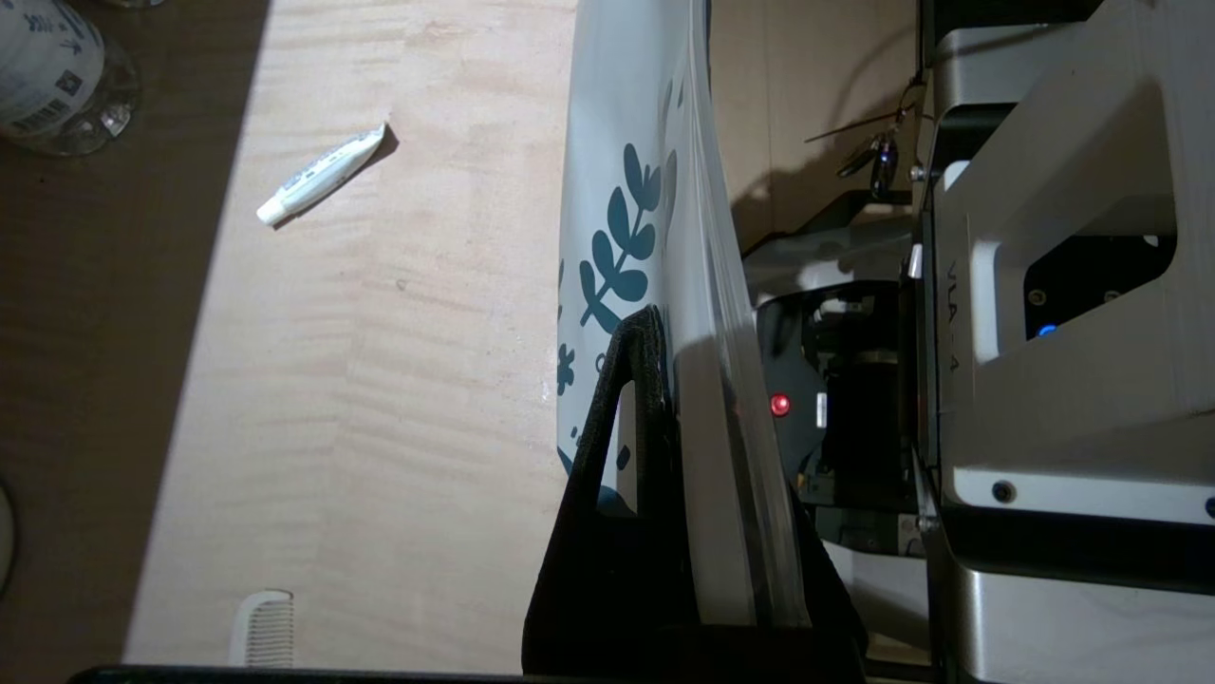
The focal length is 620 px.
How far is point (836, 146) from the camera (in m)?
1.08
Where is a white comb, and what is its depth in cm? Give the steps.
Location: (263, 627)
Endpoints: (233, 627), (294, 629)
Apparent size = √((294 − 233)² + (629 − 627)²) = 61 px
Real size ≈ 2.6 cm
Distance = focal length × real size ÷ apparent size = 620 × 2.6 ÷ 61 = 26.4 cm
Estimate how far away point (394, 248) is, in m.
0.28
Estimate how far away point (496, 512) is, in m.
0.25
